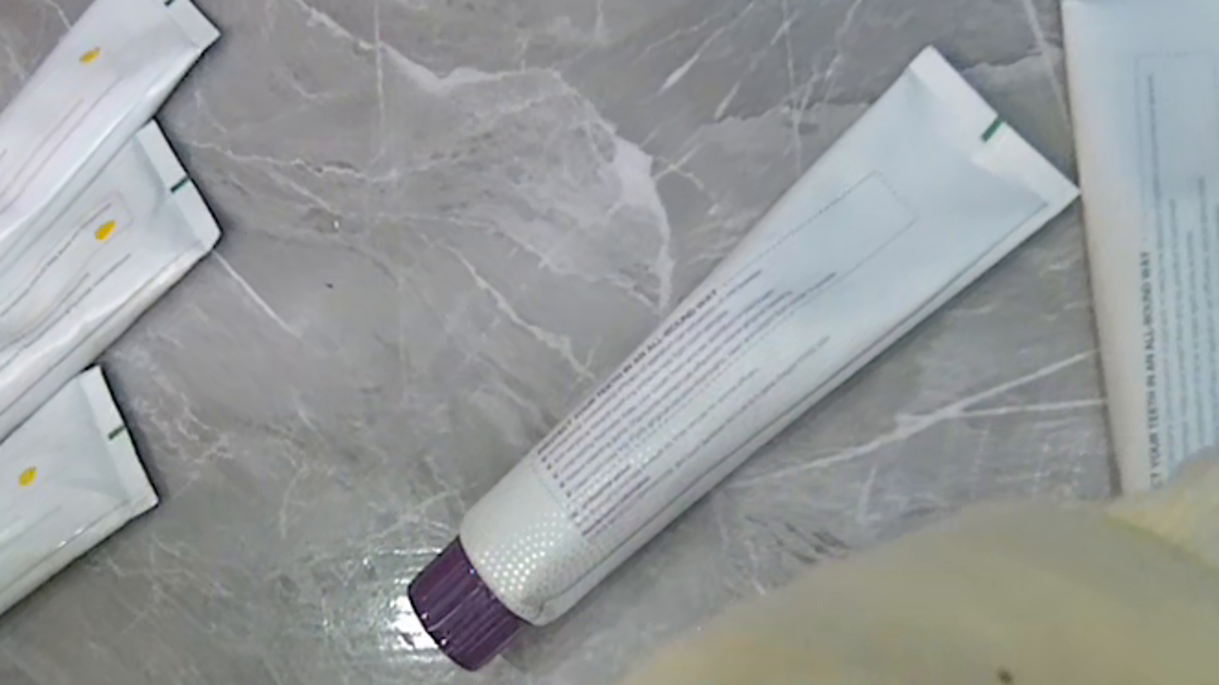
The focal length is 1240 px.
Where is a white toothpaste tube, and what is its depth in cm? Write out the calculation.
Pixel: (921, 199)
Endpoints: (461, 666), (1002, 120)
Span in the image = sqrt((1002 - 461)^2 + (666 - 120)^2) = 769 px
Physical span: about 17.1 cm
Distance from the camera = focal length * physical span / span in the image = 1240 * 17.1 / 769 = 27.6 cm
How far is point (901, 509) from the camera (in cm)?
28.5
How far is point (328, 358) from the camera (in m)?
0.351
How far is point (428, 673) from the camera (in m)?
0.328
